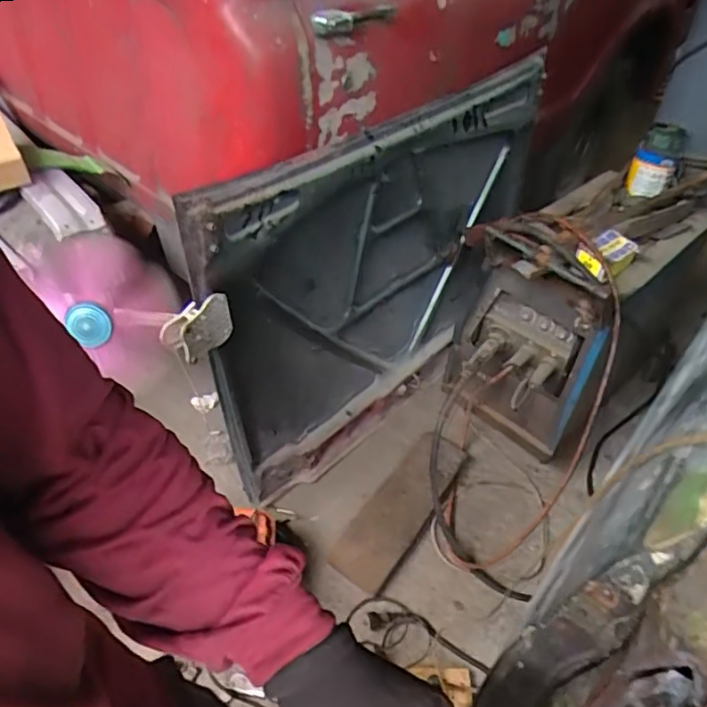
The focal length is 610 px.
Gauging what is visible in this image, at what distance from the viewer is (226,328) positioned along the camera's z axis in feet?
3.960

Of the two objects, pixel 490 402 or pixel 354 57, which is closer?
pixel 354 57

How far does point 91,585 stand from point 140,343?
0.784 metres

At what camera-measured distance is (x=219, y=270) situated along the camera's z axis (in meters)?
1.107

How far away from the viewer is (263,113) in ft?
3.593

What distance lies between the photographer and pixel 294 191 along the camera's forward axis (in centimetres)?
115.1

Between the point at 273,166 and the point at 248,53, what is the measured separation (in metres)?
0.196

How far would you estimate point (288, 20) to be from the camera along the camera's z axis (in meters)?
1.005

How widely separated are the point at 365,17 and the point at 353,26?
5.5 cm

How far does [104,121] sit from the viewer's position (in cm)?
150.5

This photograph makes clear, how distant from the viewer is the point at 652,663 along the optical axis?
411 mm

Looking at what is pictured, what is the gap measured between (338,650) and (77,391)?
0.768ft

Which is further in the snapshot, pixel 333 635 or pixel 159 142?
pixel 159 142

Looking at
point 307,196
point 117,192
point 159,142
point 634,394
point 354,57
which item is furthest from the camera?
point 634,394

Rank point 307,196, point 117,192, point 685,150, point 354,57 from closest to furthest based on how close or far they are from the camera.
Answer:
point 354,57 → point 307,196 → point 117,192 → point 685,150

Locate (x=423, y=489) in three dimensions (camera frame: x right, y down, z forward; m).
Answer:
(0.182, 0.354, 1.586)

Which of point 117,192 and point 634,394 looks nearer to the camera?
point 117,192

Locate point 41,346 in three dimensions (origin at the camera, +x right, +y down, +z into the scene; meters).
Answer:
(-0.182, -0.004, 0.354)

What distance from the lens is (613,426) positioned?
2.018 meters

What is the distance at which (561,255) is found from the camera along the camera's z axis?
50.23 inches

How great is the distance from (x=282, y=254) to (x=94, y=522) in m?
0.926

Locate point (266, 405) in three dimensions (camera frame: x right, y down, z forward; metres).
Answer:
(-0.210, 0.126, 1.472)

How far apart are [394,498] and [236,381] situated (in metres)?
0.533
